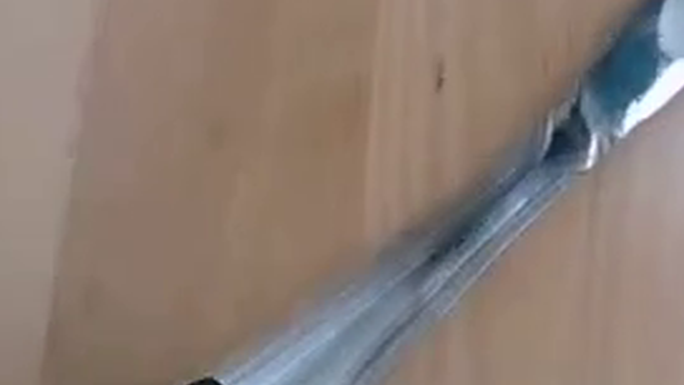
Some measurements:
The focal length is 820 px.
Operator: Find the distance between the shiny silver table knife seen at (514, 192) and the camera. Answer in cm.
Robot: About 13.9 cm
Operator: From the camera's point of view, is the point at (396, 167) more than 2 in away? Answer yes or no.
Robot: Yes
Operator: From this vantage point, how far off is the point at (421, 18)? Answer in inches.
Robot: About 5.5 in
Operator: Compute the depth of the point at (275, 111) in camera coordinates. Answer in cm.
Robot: About 12.3 cm
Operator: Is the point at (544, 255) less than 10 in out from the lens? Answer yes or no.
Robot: Yes
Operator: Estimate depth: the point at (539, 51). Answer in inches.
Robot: About 5.9 in
